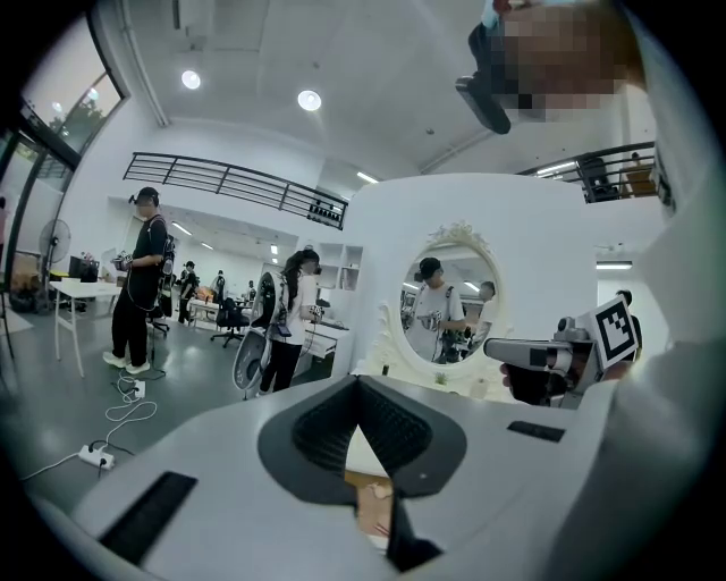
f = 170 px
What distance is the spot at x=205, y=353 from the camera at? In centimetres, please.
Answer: Approx. 185.2cm
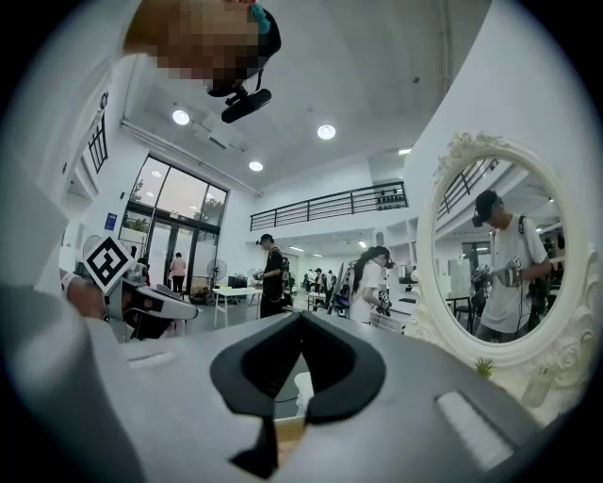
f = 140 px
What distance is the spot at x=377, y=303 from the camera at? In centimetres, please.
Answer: Approx. 108.4cm
